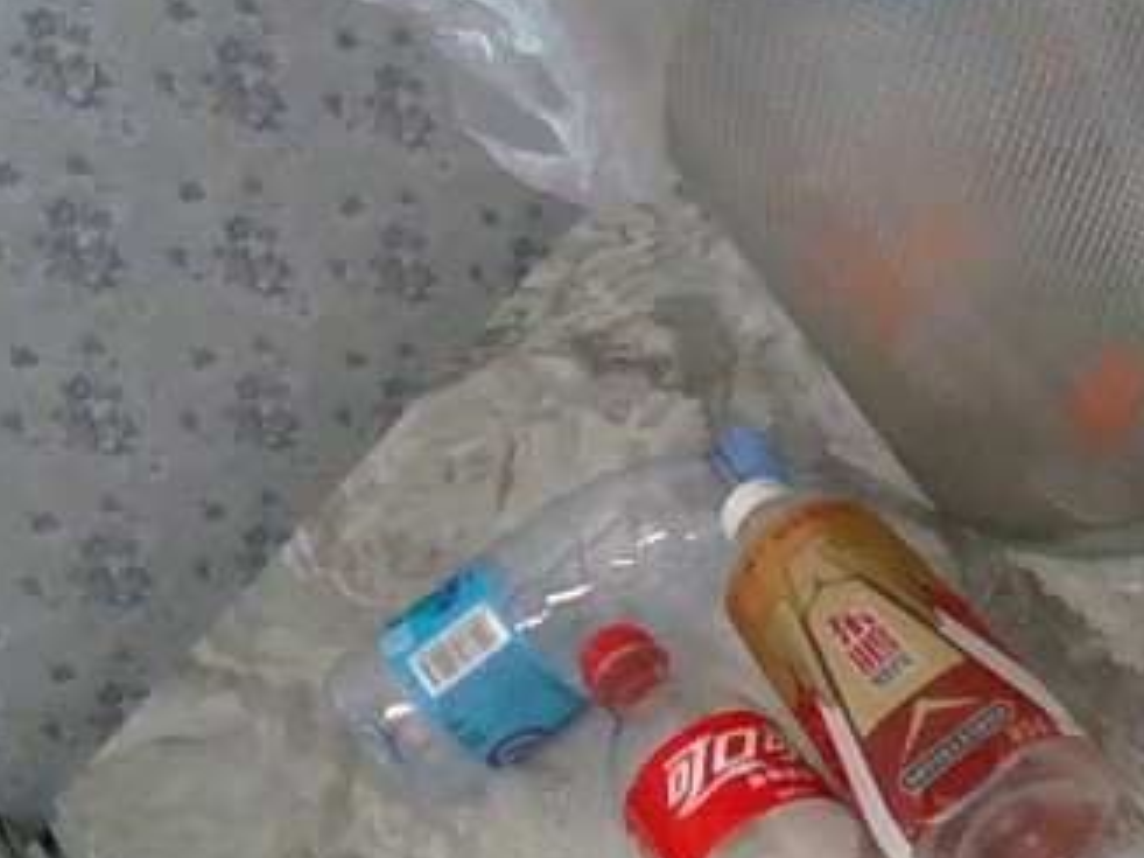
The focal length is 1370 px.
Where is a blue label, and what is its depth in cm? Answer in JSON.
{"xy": [460, 646], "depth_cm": 50.3}
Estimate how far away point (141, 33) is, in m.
0.654
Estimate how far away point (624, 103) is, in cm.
35.4
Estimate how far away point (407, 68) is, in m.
0.747
